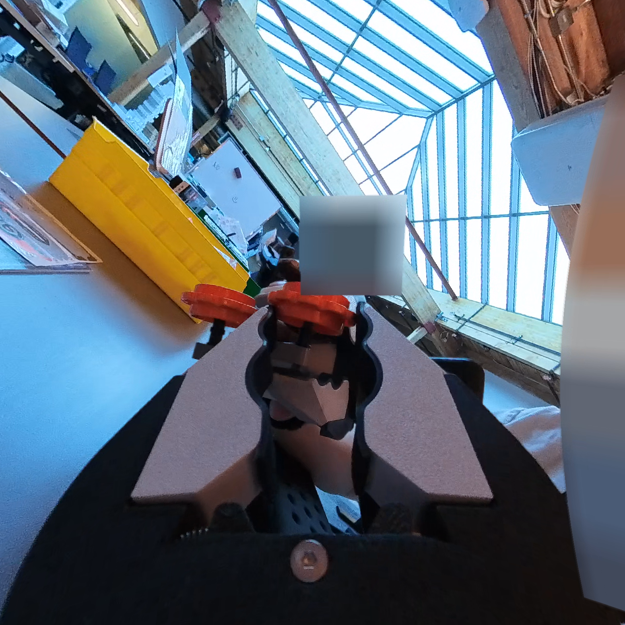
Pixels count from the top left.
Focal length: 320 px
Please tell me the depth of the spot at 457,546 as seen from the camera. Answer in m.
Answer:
0.051 m
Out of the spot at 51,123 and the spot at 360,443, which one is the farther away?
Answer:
the spot at 51,123
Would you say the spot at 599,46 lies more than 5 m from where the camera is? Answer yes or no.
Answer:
no
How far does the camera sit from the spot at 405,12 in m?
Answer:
5.321 m
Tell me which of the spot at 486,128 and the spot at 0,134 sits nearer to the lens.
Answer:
the spot at 0,134
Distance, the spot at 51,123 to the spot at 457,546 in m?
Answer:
1.020 m
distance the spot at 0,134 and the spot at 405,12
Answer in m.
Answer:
6.786 m
